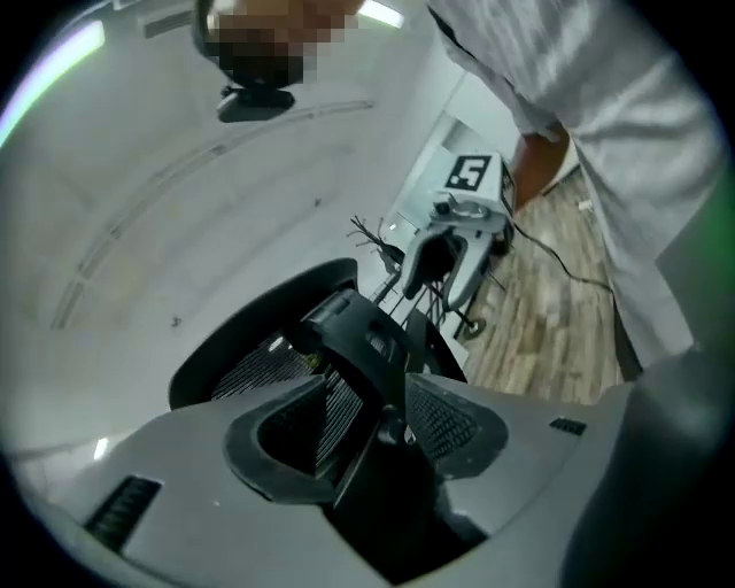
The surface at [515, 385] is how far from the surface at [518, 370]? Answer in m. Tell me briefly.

About 0.144 m apart.

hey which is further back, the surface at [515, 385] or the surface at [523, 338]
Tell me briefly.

The surface at [523, 338] is the more distant one.

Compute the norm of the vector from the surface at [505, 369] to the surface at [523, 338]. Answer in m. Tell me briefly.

Around 0.356 m.

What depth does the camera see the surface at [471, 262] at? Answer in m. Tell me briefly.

0.167 m from the camera.

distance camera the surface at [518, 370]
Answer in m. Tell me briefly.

Approximately 1.147 m.

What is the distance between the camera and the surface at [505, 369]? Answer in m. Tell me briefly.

Somewhere near 1.279 m.

